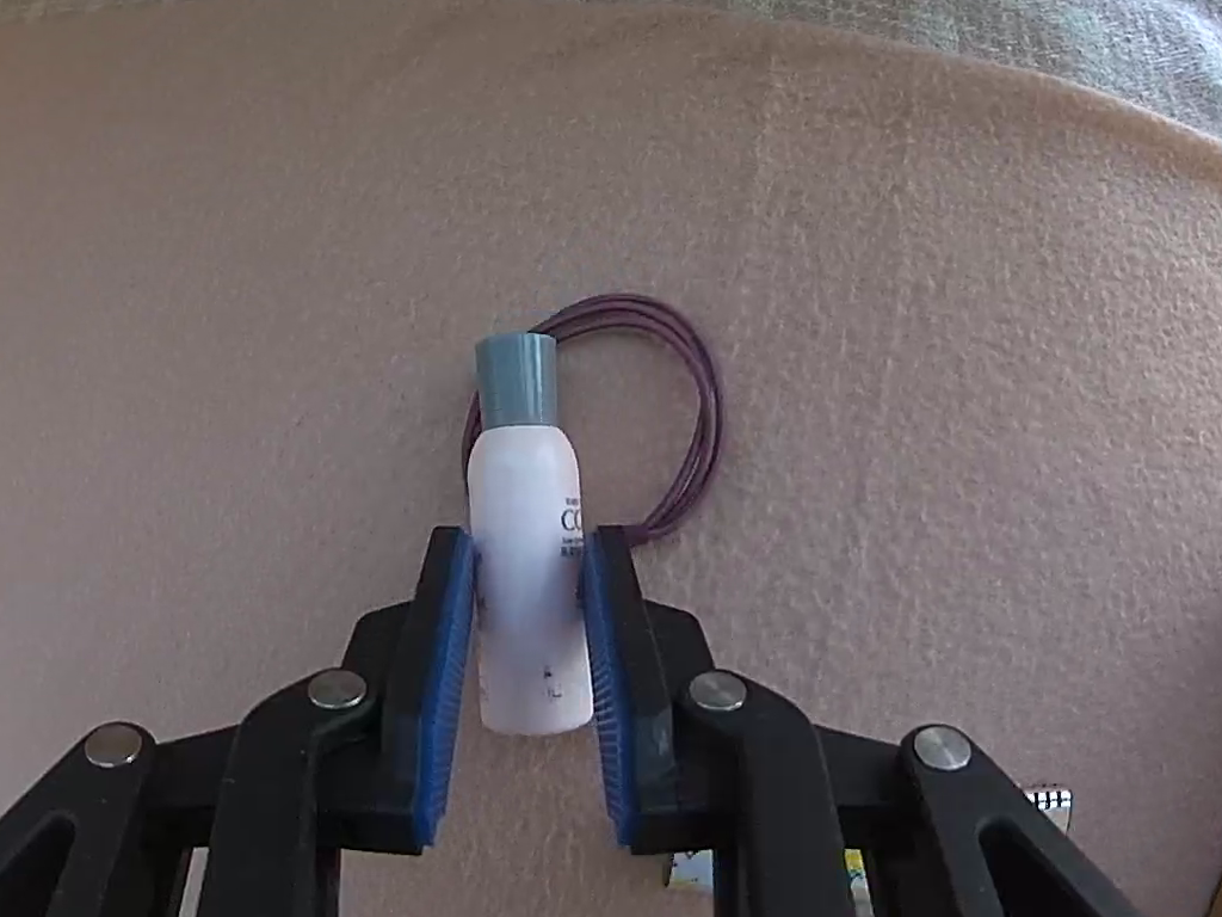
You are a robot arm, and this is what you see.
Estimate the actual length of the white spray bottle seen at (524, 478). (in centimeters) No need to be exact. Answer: close to 7 centimeters
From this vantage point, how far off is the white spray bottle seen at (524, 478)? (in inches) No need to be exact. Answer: It's roughly 5 inches from the lens.
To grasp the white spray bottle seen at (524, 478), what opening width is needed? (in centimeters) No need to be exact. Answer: Around 2 centimeters across.
